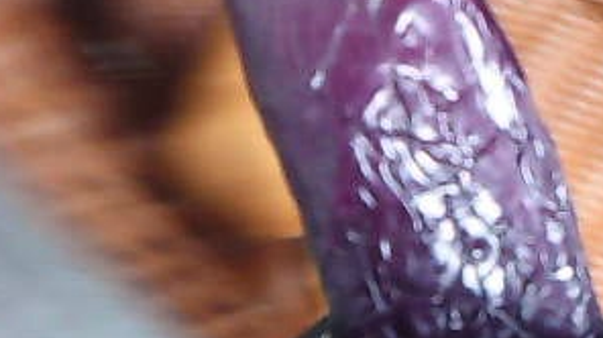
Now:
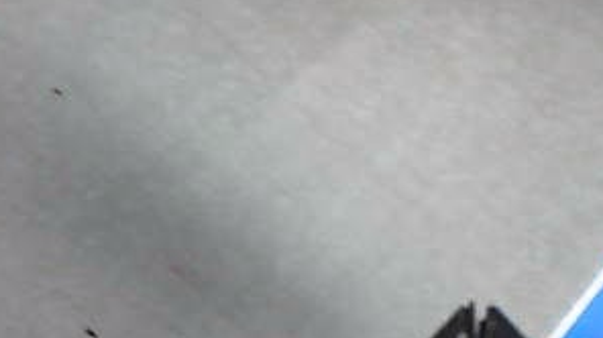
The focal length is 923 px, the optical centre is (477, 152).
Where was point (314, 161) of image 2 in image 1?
out of view
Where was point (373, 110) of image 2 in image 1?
out of view
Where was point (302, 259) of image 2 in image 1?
out of view
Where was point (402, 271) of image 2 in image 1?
out of view
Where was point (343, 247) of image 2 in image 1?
out of view
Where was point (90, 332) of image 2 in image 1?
out of view
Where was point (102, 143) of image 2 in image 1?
out of view
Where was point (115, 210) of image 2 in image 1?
out of view
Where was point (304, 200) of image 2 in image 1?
out of view
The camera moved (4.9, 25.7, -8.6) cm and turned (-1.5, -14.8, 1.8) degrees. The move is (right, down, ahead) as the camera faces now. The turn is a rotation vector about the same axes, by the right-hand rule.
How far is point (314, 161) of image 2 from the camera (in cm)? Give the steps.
Same point in image 1: out of view, so can't triangulate
Estimated depth ~ 44.1 cm
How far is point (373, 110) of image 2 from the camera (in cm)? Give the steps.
Same point in image 1: out of view, so can't triangulate
Estimated depth ~ 45.6 cm
